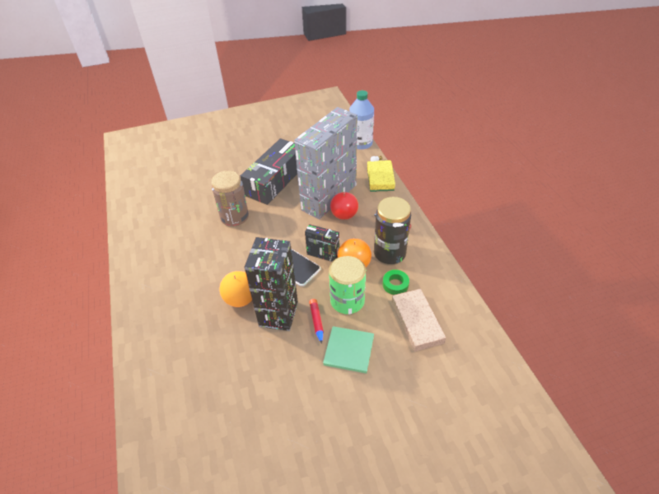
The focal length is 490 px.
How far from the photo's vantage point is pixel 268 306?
0.956m

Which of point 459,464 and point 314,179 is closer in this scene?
point 459,464

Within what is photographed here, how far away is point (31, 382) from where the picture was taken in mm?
1860

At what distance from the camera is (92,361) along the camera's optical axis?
6.273 feet

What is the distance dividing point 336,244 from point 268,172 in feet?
0.976

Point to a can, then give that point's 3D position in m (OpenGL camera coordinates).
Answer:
[347,284], at (0.035, -0.073, -0.954)

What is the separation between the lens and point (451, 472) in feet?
2.676

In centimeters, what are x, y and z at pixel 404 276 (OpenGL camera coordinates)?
(16.6, -6.4, -107.5)

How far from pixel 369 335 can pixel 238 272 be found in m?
0.305

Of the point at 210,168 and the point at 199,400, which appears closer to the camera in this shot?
the point at 199,400

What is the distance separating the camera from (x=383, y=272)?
110.9cm

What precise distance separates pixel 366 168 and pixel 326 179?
230mm

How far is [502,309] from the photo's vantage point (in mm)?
2021

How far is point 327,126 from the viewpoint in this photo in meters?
1.123

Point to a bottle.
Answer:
[363,119]

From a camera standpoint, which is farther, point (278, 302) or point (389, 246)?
point (389, 246)

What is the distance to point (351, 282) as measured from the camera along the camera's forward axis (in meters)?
0.954

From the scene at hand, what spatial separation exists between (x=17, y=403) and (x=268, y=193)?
1343mm

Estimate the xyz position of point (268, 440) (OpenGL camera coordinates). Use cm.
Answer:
(-10.6, -34.0, -86.0)

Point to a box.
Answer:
[326,160]
